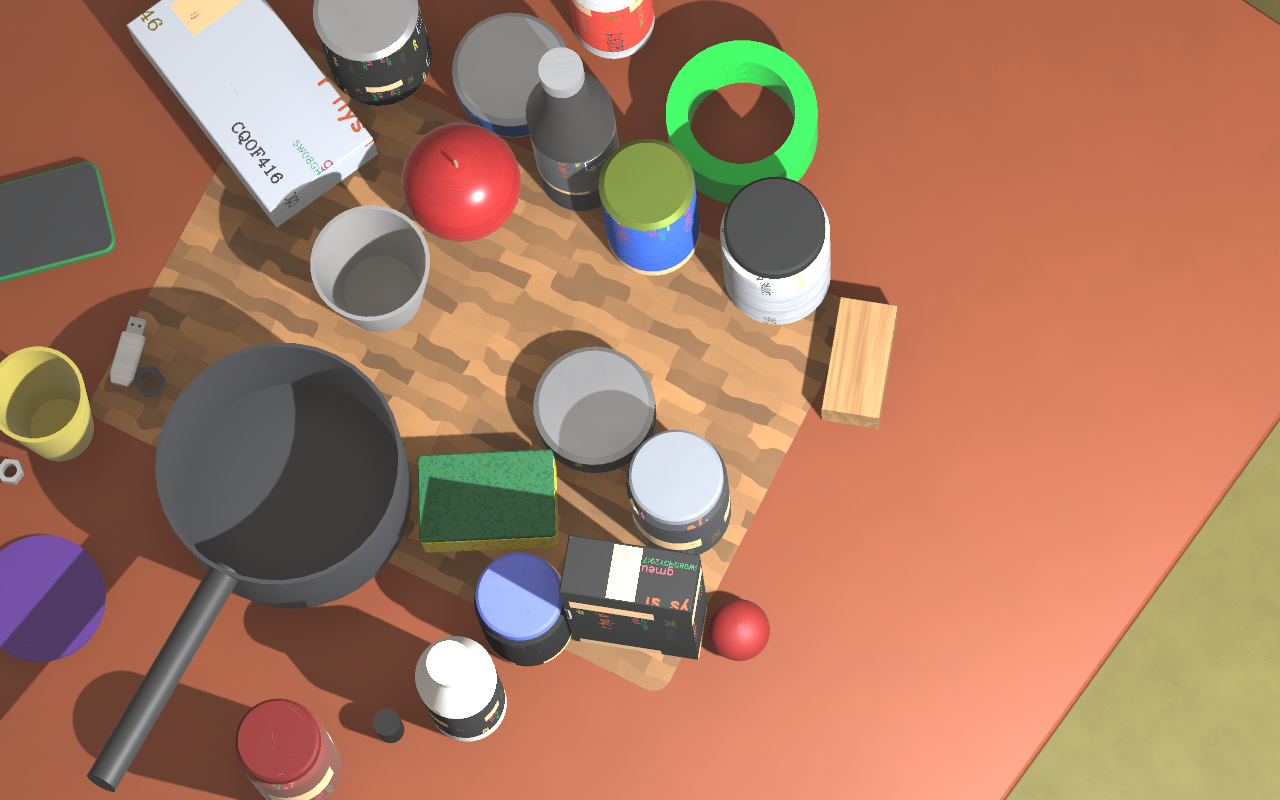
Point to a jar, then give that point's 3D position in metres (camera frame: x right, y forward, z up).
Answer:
[522, 609], at (-0.079, 2.990, -0.141)

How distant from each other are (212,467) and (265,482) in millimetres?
39

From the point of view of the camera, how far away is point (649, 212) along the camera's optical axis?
3031 mm

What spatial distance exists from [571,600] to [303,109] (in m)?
0.440

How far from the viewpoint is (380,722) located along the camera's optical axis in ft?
9.990

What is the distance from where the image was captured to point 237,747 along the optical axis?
2955mm

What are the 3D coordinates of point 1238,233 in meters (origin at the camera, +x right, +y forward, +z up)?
(0.423, 3.134, 0.118)

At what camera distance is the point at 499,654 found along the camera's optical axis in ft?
10.062

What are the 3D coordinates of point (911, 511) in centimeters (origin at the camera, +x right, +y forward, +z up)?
(19.0, 309.6, -7.8)

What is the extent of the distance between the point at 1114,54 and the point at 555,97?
1.480 ft

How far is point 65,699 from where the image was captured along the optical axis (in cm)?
309.1

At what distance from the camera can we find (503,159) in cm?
310.5

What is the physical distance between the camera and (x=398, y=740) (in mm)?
3072

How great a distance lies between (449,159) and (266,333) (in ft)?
0.616

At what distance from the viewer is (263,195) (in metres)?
3.132

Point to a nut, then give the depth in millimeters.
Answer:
[16, 476], 3123 millimeters
